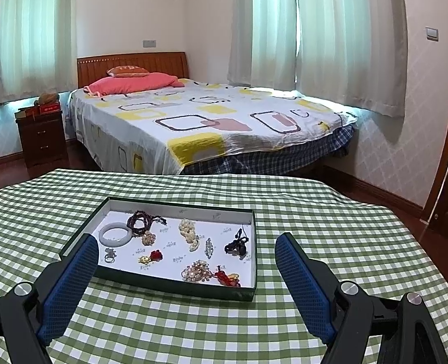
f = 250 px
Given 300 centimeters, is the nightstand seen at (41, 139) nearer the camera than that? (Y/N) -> Y
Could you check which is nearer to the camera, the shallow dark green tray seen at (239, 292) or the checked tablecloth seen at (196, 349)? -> the checked tablecloth
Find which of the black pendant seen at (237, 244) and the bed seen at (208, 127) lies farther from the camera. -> the bed
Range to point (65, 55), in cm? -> 189.1 centimeters
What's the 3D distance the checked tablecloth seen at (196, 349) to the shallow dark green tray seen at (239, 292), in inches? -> 4.1 inches
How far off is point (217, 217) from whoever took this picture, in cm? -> 53.2 centimeters
